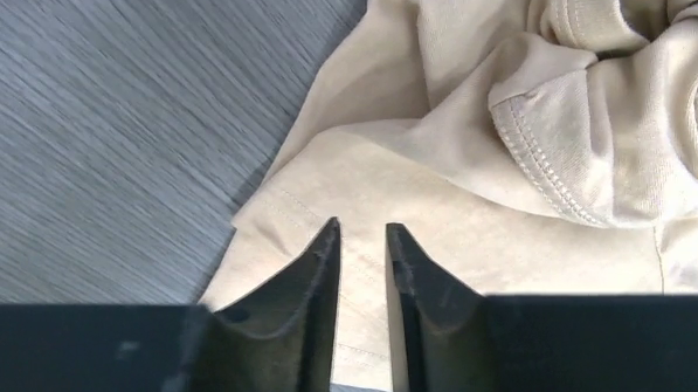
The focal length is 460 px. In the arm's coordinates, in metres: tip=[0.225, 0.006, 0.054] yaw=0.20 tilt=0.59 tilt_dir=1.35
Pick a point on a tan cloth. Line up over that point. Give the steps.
Tan cloth: at (531, 102)
Spot straight below the gripper: (339, 187)
Error right in the picture ≈ 0.057 m
Error up in the picture ≈ 0.039 m
Picture right, in the arm's axes = (cos(yaw), sin(yaw)) = (cos(0.20), sin(0.20)) = (0.980, 0.199)
Picture up, in the arm's axes = (-sin(yaw), cos(yaw)) = (-0.199, 0.980)
Move = error right * picture right + error up * picture up = 0.057 * (0.980, 0.199) + 0.039 * (-0.199, 0.980) = (0.048, 0.050) m
Goal = tip + move = (0.225, 0.006) + (0.048, 0.050) = (0.273, 0.056) m
Length of the move = sqrt(0.048^2 + 0.050^2) = 0.069 m
Lined up to begin with (within 0.02 m)? 0.069 >= 0.02, so no
